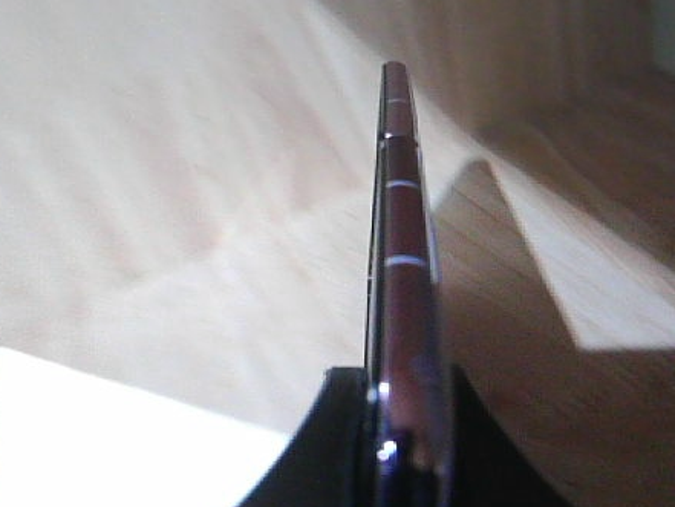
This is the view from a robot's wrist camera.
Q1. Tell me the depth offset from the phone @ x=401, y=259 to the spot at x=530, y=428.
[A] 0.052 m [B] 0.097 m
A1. B

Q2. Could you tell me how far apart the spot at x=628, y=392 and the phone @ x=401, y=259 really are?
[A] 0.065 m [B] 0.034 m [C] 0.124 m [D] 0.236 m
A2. C

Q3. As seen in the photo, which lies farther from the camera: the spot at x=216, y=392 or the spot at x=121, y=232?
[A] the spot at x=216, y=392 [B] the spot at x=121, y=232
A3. B

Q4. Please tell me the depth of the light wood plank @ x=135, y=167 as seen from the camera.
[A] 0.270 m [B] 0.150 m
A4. A

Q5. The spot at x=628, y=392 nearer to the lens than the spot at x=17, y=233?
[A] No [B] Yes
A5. B

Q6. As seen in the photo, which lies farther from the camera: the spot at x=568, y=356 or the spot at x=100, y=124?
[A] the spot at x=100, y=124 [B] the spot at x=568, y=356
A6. A

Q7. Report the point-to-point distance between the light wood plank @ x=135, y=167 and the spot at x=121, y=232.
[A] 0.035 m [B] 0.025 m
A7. B

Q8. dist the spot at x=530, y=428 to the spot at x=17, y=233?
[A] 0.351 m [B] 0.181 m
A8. B

